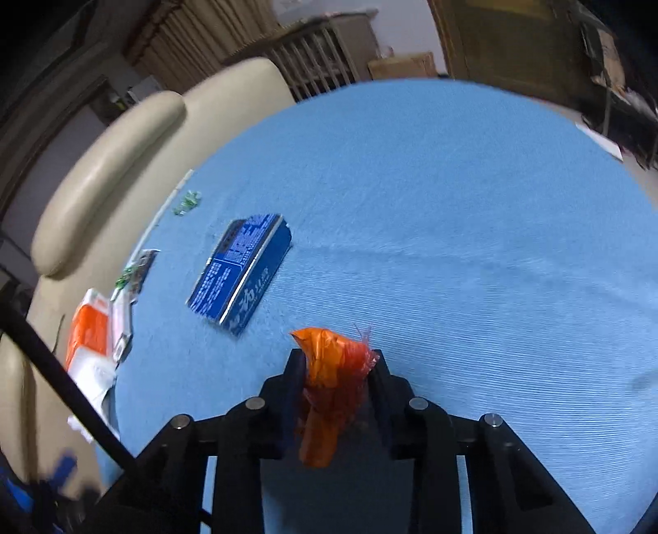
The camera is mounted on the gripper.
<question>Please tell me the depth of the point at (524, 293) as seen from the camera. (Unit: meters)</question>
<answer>0.121 meters</answer>
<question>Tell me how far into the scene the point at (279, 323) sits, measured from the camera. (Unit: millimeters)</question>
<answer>177 millimeters</answer>
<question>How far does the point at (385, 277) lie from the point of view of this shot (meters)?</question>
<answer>0.164 meters</answer>
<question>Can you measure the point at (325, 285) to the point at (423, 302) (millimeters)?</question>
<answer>69 millimeters</answer>
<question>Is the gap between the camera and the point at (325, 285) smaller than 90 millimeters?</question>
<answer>no</answer>
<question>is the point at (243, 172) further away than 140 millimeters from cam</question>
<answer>yes</answer>
